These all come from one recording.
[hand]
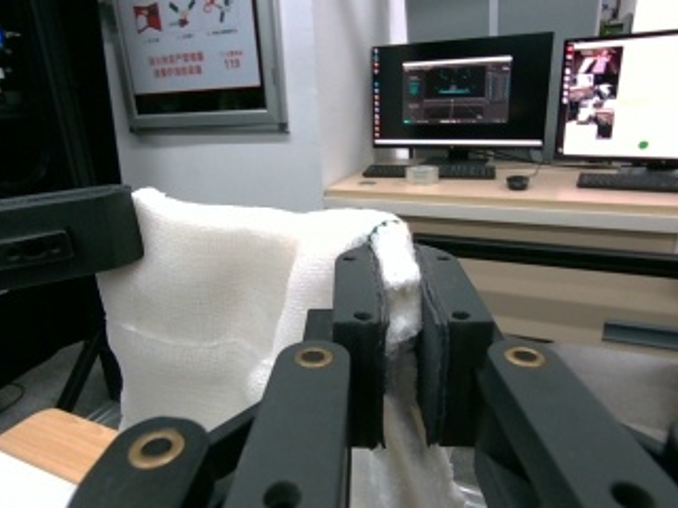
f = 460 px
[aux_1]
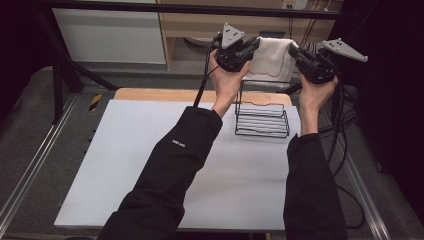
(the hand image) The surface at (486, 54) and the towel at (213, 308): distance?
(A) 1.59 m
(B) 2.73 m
(A)
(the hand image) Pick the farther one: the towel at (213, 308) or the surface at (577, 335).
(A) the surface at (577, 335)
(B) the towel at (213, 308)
(A)
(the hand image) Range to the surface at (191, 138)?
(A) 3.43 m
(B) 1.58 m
(B)
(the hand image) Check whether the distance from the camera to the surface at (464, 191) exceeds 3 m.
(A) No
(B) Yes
(A)
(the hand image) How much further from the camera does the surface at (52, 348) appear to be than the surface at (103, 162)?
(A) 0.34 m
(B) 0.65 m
(A)
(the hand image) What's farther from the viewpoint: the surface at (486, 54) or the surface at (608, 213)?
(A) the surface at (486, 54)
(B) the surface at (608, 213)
(A)
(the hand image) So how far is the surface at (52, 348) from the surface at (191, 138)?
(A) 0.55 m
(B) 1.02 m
(B)
